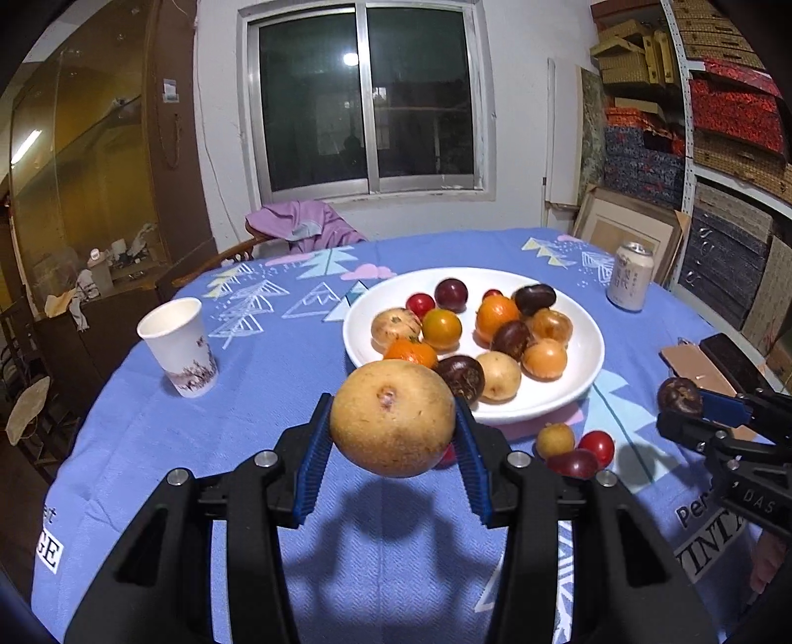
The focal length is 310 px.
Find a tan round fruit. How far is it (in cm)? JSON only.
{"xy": [391, 414], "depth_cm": 9.2}
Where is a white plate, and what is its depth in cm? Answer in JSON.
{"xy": [534, 399], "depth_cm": 22.8}
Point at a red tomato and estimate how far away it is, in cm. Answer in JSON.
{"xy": [598, 441], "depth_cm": 16.2}
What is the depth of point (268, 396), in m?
0.260
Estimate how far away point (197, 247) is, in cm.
109.9
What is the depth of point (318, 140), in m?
1.251
